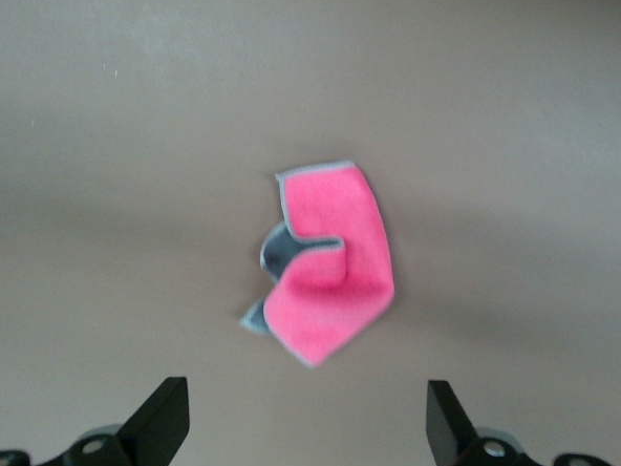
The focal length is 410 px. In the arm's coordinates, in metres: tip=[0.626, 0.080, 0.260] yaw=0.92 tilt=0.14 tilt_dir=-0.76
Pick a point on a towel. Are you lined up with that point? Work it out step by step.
Towel: pixel (325, 256)
Where the gripper would land: (328, 235)
Error right in the image ≈ -0.002 m
Error up in the image ≈ -0.018 m
Image right, in the arm's axes = (cos(yaw), sin(yaw)) = (cos(0.92), sin(0.92)) = (0.606, 0.796)
Image up, in the arm's axes = (-sin(yaw), cos(yaw)) = (-0.796, 0.606)
Move = error right × image right + error up × image up = -0.002 × (0.606, 0.796) + (-0.018) × (-0.796, 0.606) = (0.013, -0.012) m
Goal = tip + move = (0.626, 0.080) + (0.013, -0.012) = (0.639, 0.068) m
Length of the move = √(0.013² + (-0.012)²) = 0.018 m
Lined up (within 0.02 m)? 0.018 < 0.02, so yes
